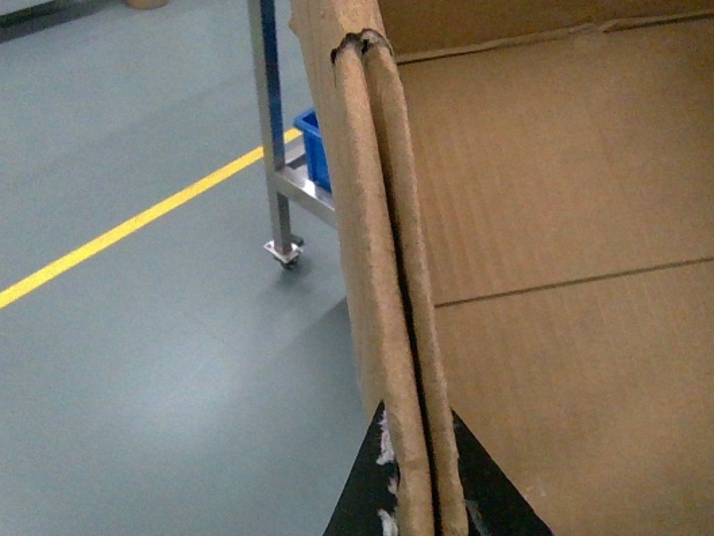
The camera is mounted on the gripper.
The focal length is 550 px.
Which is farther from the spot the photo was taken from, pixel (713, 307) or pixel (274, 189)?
pixel (274, 189)
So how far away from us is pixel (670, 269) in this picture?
around 269 mm
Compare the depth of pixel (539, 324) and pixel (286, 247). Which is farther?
pixel (286, 247)
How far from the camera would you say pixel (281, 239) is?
around 1471 mm
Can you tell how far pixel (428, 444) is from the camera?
around 77 mm
